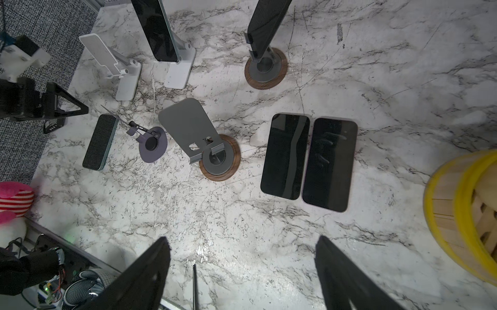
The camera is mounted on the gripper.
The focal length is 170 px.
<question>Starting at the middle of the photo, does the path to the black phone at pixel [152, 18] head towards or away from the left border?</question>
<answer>towards</answer>
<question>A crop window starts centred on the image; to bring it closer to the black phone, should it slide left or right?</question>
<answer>left</answer>
